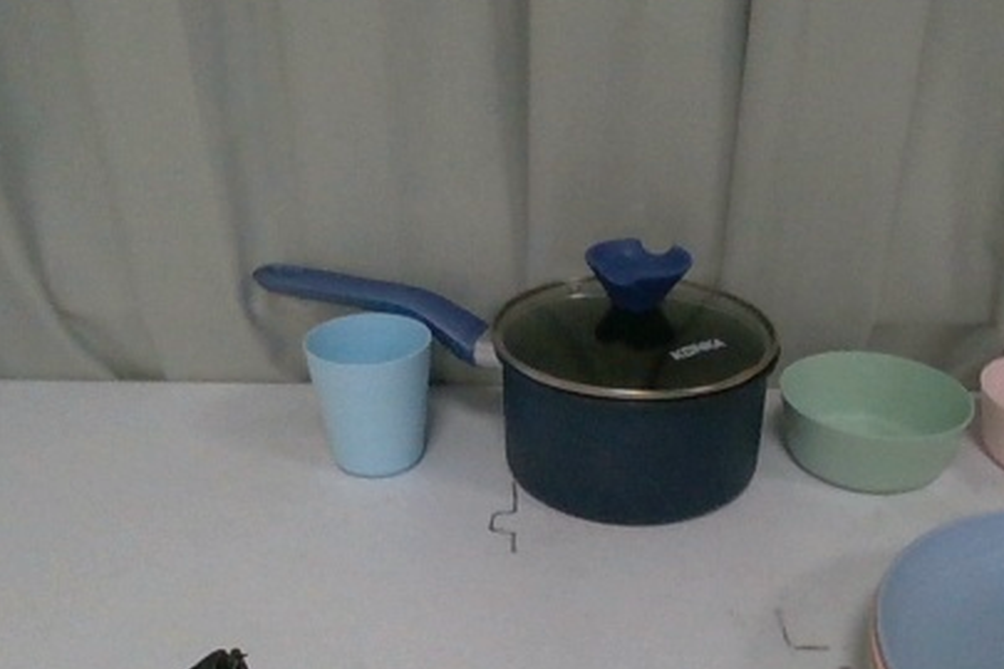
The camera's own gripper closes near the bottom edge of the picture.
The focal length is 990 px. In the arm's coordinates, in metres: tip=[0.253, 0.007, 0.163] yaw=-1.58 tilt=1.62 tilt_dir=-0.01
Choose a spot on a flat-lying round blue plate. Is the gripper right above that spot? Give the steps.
Flat-lying round blue plate: pixel (987, 605)
Spot straight below the gripper: below the picture
Error right in the picture ~ 0.217 m
Error up in the picture ~ 0.319 m
Picture right, in the arm's axes = (cos(yaw), sin(yaw)) = (cos(-1.58), sin(-1.58)) = (-0.009, -1.000)
Picture up, in the arm's axes = (-sin(yaw), cos(yaw)) = (1.000, -0.009)
Move = error right * picture right + error up * picture up = 0.217 * (-0.009, -1.000) + 0.319 * (1.000, -0.009) = (0.317, -0.220) m
Goal = tip + move = (0.253, 0.007) + (0.317, -0.220) = (0.570, -0.213) m
Length of the move = sqrt(0.317**2 + (-0.220)**2) = 0.386 m
Lined up (within 0.02 m)? 0.386 >= 0.02, so no
